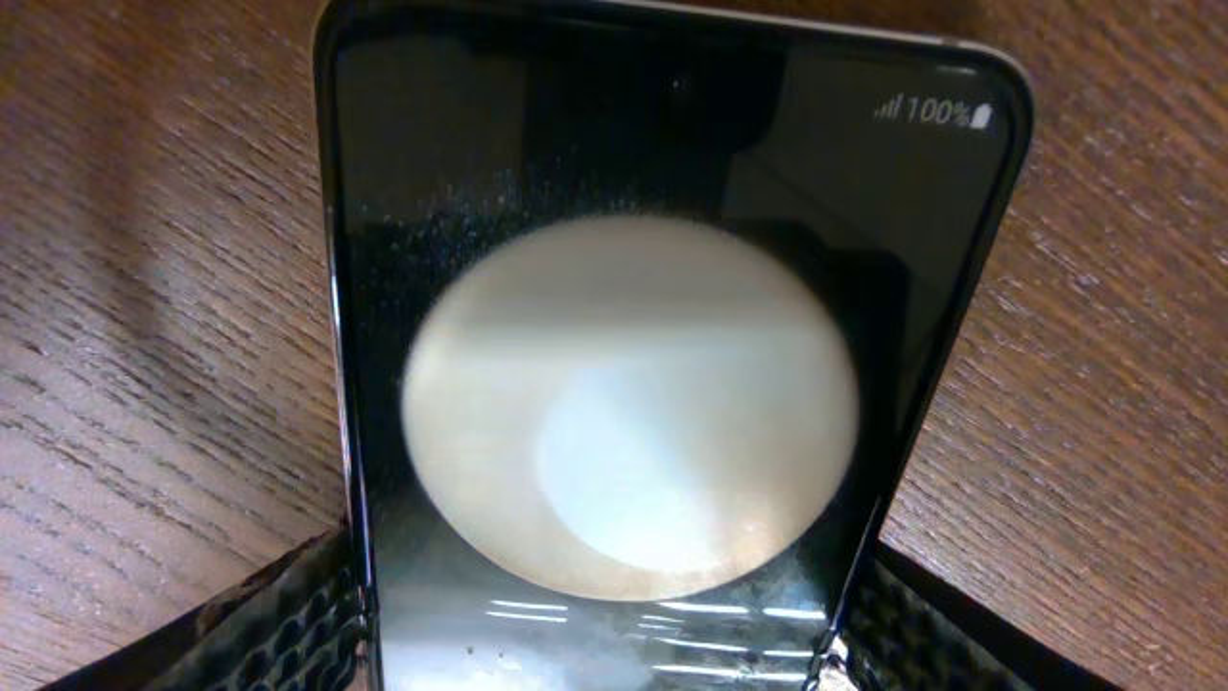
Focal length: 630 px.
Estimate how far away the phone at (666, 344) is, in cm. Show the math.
Real span: about 7.3 cm
Opposite edges: (336, 344), (950, 344)
Span in the image = 950 - 336 = 614 px
Depth = focal length * real span / span in the image = 630 * 7.3 / 614 = 7.5 cm
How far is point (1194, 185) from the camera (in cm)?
7.2
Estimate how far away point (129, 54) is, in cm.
6.7
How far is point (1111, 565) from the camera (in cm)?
9.6
